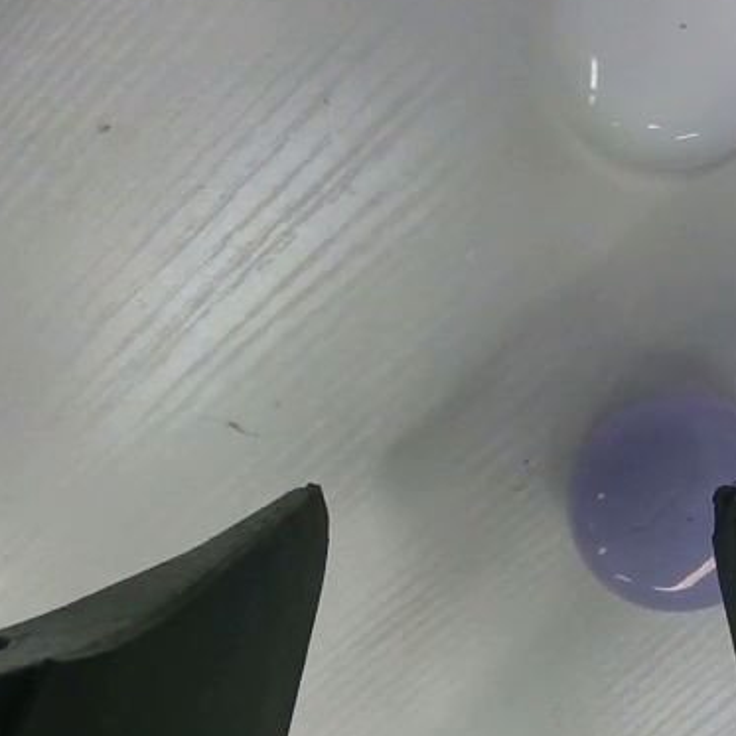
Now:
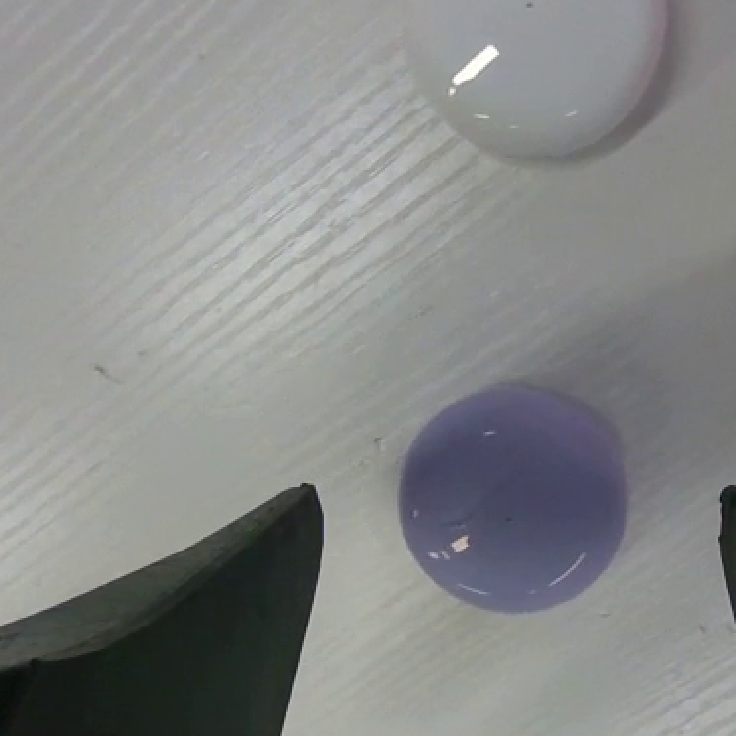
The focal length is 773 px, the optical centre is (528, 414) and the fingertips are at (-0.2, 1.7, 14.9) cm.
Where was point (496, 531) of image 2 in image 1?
[680, 532]
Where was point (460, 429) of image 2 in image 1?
[628, 436]
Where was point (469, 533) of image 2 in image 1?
[653, 536]
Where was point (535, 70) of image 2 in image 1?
[688, 84]
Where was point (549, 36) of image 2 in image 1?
[700, 52]
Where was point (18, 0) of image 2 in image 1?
[130, 60]
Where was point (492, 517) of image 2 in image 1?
[677, 519]
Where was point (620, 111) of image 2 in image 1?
out of view
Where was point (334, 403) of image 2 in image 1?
[480, 432]
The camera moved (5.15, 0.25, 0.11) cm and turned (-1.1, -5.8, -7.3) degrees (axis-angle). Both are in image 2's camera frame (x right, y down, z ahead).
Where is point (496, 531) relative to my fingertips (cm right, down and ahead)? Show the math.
Match in image 1: (680, 532)
Lens distortion: small
Corrected for the turn = (680, 532) rotated by (1.1, 5.8, 7.3) degrees = (747, 543)
Shift in x = 747 - 496 = 251 px
Pixels from centre = 747 - 528 = 219 px
Depth = (focal length * move right - pixels from centre * move ahead) / shift = (773 * 5.15 - 219 * 0.11) / 251 = (3980.95 - 24.09) / 251 = 3956.86 / 251 = 15.8 cm
Right of the camera = (x - centre x) * depth / focal length = (496 - 528) * 15.8 / 773 = -0.7 cm
Down from the camera = (y - centre y) * depth / focal length = (531 - 414) * 15.8 / 773 = 2.4 cm
From the fingertips = (right, down, depth) - fingertips = (-0.7, 2.4, 15.8) - (-0.2, 1.7, 14.9) = (-0.5, 0.7, 0.9) cm
If I closed now, would that point be between the fingertips? maybe
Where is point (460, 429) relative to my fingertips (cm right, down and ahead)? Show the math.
Match in image 1: (628, 436)
Lens distortion: small
Corrected for the turn = (628, 436) rotated by (1.1, 5.8, 7.3) degrees = (706, 439)
Shift in x = 706 - 460 = 246 px
Pixels from centre = 706 - 528 = 178 px
Depth = (focal length * move right - pixels from centre * move ahead) / shift = (773 * 5.15 - 178 * 0.11) / 246 = (3980.95 - 19.58) / 246 = 3961.37 / 246 = 16.1 cm
Right of the camera = (x - centre x) * depth / focal length = (460 - 528) * 16.1 / 773 = -1.4 cm
Down from the camera = (y - centre y) * depth / focal length = (429 - 414) * 16.1 / 773 = 0.3 cm
From the fingertips = (right, down, depth) - fingertips = (-1.4, 0.3, 16.1) - (-0.2, 1.7, 14.9) = (-1.2, -1.4, 1.2) cm
If I closed now, would that point be between the fingertips? no
